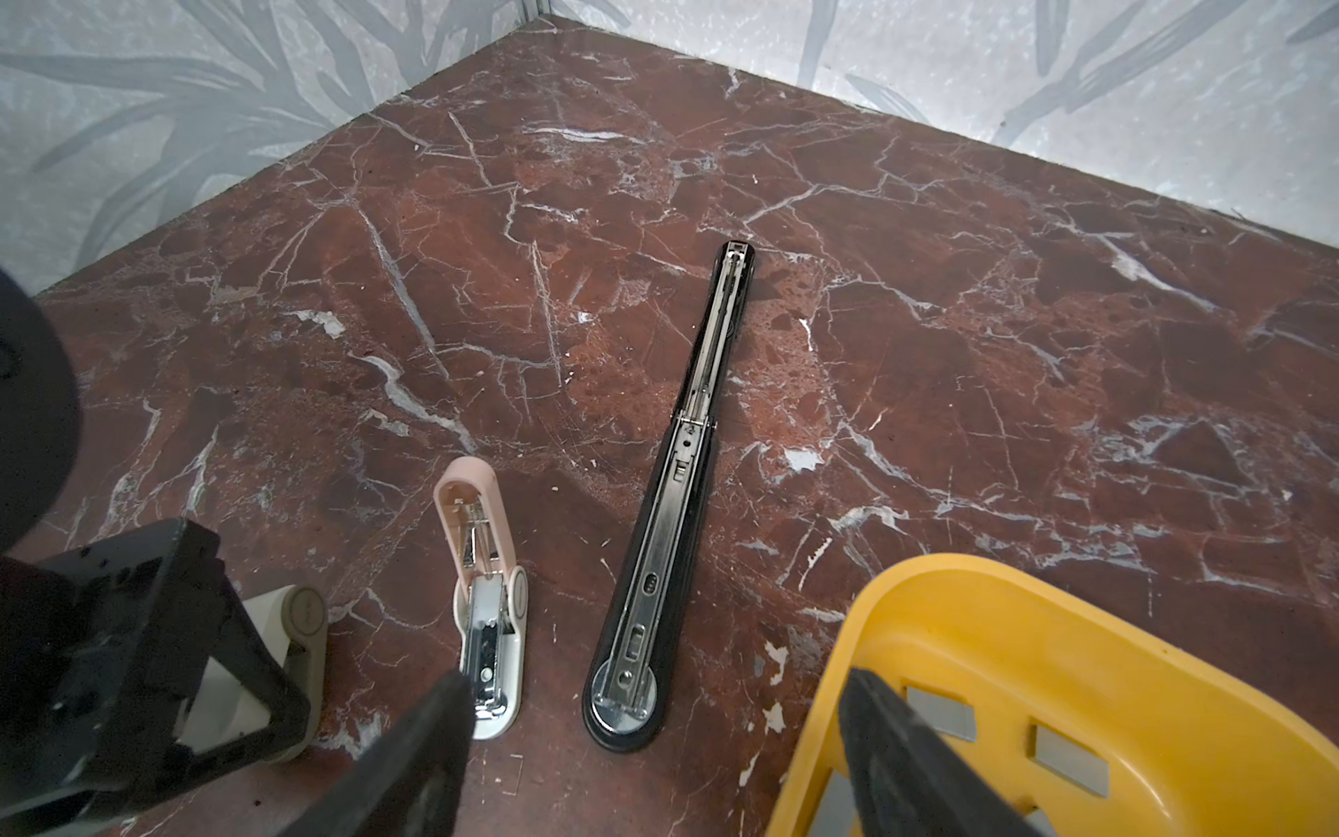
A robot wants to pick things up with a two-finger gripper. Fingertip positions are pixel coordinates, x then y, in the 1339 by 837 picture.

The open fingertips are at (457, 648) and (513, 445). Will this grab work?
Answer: Yes

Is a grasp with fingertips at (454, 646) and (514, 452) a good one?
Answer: Yes

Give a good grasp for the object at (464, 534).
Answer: [[434, 612], [542, 602]]

